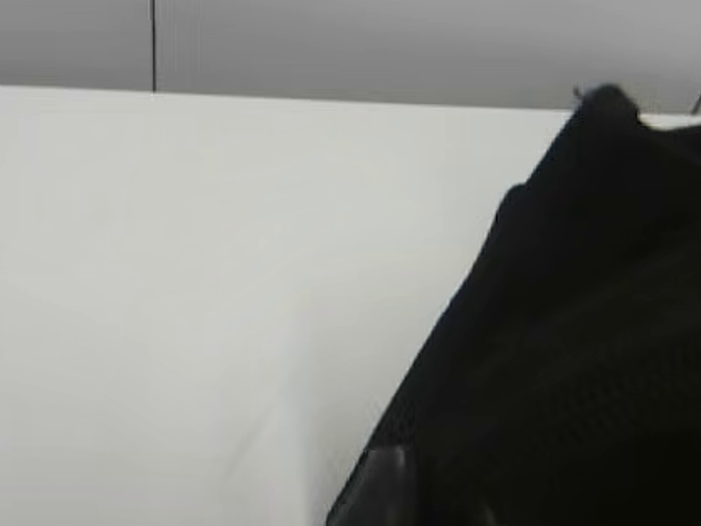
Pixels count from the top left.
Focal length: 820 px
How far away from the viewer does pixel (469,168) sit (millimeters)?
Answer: 475mm
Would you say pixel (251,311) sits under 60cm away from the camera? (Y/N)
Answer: Y
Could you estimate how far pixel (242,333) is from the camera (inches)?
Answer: 14.2in
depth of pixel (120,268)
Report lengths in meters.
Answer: 0.383m
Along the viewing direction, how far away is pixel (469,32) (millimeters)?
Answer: 550mm
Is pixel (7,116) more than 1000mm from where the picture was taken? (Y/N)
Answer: N
